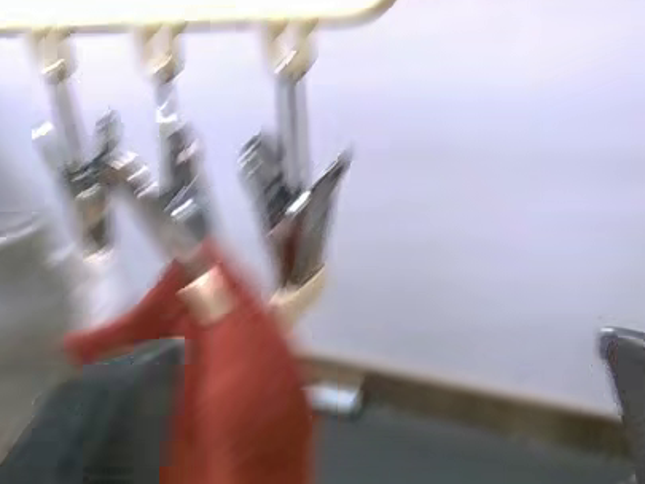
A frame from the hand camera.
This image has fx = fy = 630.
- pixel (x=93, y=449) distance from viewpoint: 2.7 inches
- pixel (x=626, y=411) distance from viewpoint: 3.8 inches
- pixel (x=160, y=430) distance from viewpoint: 3.5 inches
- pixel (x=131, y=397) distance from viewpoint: 3.1 inches
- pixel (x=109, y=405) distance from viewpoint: 2.9 inches
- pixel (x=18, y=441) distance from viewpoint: 2.8 inches
